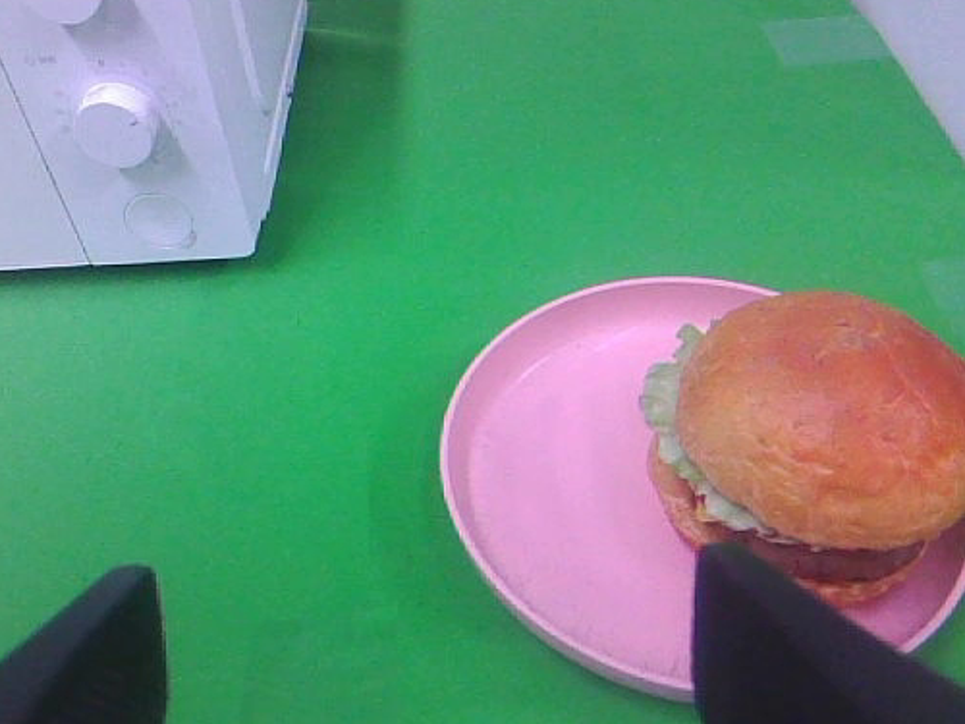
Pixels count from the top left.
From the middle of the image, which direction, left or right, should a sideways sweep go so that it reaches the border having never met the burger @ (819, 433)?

Left.

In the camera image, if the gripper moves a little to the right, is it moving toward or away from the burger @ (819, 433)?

Toward.

